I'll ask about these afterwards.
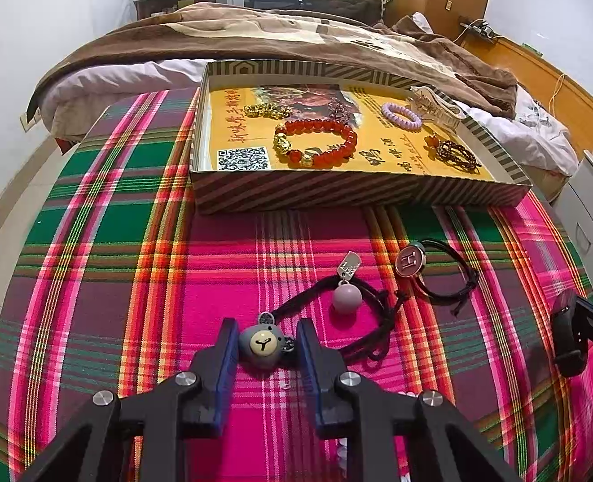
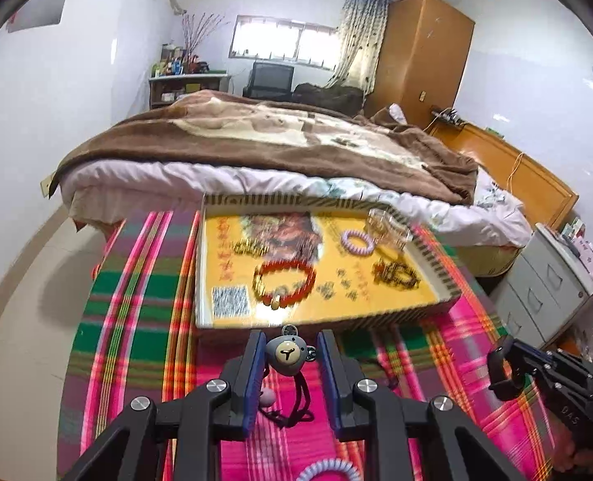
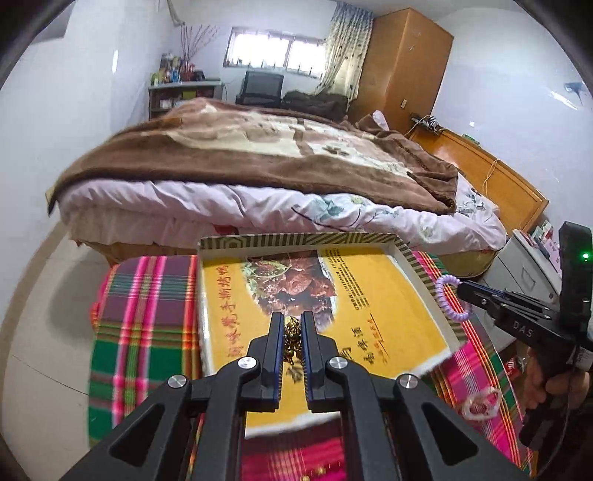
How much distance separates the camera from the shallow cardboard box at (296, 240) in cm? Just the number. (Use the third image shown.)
32.4
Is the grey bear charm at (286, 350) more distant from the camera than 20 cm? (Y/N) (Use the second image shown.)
N
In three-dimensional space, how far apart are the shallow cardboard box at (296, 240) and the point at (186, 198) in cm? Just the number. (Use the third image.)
32.5
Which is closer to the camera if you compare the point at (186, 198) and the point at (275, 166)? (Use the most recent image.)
point at (186, 198)
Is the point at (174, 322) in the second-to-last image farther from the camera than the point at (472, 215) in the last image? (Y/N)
N
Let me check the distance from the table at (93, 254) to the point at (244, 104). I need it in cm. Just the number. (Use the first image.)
21.0
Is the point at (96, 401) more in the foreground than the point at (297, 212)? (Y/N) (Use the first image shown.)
Y
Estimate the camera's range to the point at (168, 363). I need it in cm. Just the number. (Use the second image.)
18.6
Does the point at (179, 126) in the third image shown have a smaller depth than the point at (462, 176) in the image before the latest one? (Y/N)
Y
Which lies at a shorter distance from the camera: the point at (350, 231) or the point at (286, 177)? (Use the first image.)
point at (286, 177)
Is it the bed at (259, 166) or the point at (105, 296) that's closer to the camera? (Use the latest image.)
point at (105, 296)
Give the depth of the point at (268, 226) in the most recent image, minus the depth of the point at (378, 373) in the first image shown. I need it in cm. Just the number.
42.1
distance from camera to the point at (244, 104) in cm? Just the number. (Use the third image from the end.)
26.3
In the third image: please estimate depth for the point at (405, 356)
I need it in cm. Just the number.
24.3
